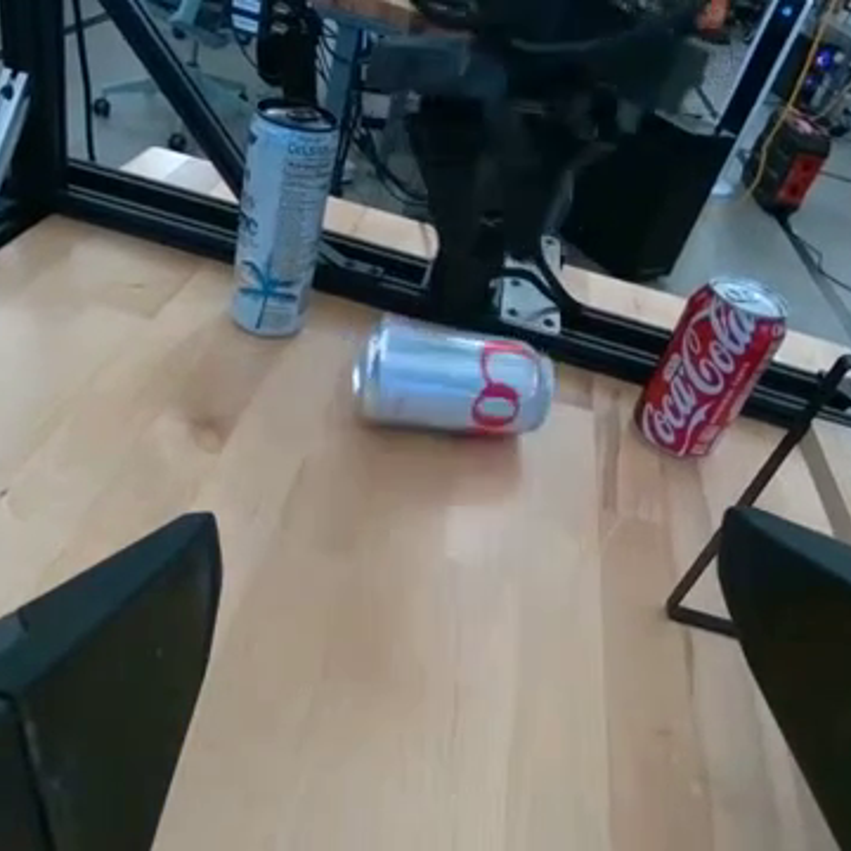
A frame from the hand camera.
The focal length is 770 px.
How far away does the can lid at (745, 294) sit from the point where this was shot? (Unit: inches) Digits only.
19.6

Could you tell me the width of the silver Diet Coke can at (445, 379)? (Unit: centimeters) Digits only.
6.1

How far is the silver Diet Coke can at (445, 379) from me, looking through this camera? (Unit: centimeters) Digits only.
47.7

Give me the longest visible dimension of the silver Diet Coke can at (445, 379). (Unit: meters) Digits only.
0.130

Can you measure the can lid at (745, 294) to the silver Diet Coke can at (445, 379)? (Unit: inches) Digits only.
8.2

